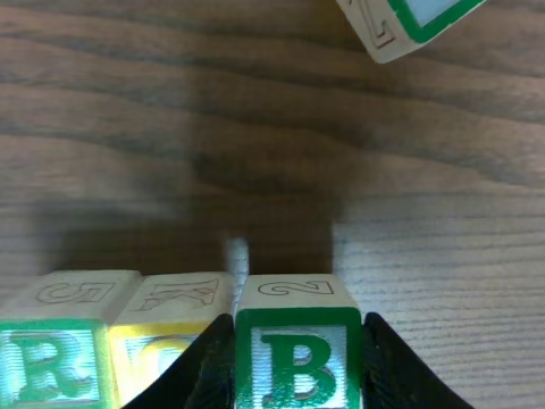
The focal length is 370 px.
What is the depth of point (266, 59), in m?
0.11
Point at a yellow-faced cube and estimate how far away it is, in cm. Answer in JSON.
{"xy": [177, 302], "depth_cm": 10.4}
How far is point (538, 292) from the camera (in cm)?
13.3
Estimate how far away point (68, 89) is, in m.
0.11
